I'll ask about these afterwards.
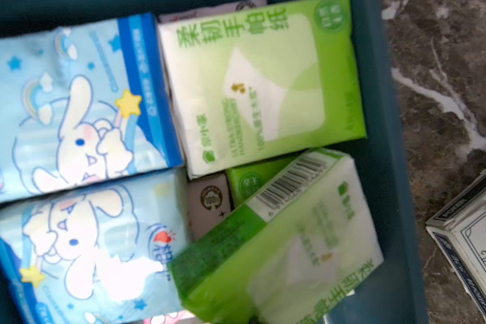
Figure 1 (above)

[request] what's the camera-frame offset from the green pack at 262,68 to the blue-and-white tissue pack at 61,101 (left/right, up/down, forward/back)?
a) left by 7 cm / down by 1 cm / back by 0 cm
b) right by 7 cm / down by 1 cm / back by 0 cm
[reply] a) left by 7 cm / down by 1 cm / back by 0 cm
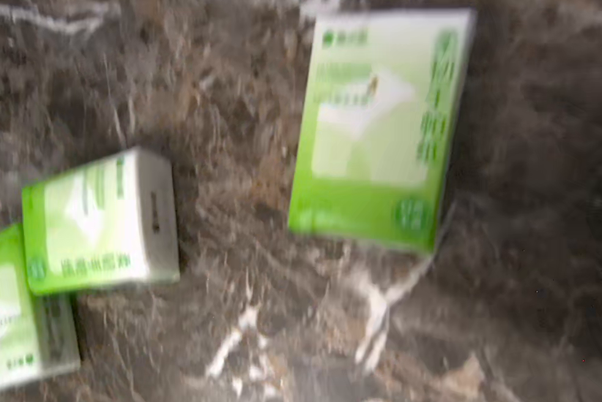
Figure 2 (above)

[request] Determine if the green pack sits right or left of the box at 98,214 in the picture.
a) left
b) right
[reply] b) right
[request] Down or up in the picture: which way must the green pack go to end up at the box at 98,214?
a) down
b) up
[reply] a) down
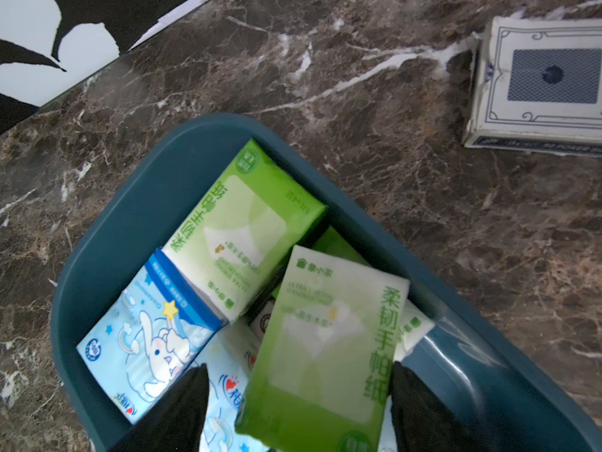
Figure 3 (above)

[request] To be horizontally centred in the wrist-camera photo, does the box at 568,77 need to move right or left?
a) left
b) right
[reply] a) left
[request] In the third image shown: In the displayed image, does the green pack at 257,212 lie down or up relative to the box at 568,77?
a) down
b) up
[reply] a) down
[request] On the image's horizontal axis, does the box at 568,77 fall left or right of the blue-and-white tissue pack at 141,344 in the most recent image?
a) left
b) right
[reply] b) right
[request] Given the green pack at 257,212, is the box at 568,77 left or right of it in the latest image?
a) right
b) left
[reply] a) right
